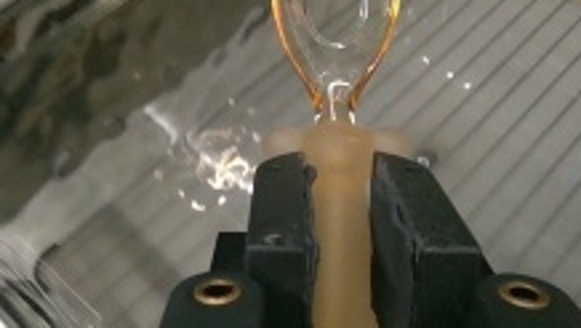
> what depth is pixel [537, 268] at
Approx. 191 mm
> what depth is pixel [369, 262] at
Approx. 82 mm
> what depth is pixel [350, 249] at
Approx. 83 mm
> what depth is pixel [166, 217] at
Approx. 208 mm
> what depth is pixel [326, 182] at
Approx. 88 mm
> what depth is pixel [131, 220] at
Approx. 208 mm
